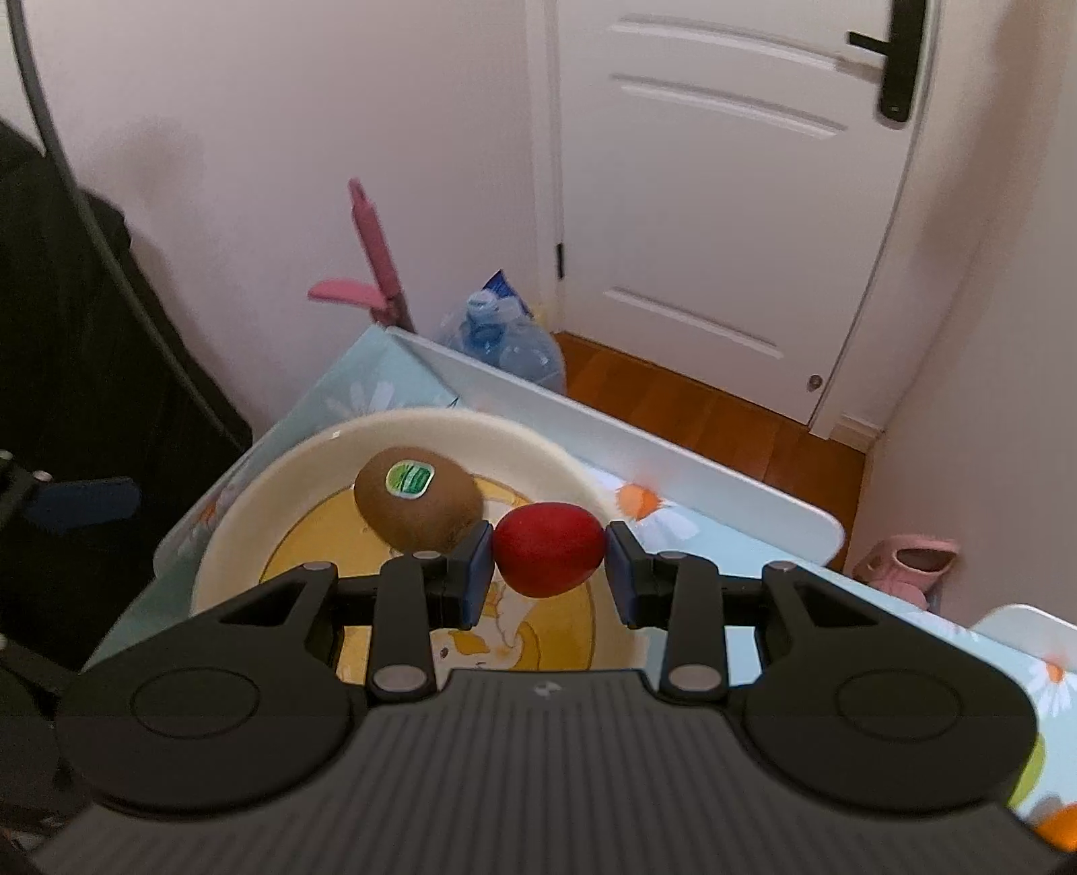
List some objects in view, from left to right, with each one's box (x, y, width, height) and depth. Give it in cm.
- round plate: [192, 409, 445, 259], 20.3 cm
- brown kiwi: [353, 446, 131, 107], 20.3 cm
- clear plastic bottle: [438, 289, 128, 105], 84.9 cm
- white door: [558, 0, 355, 422], 88.6 cm
- pink slipper: [852, 535, 107, 73], 48.6 cm

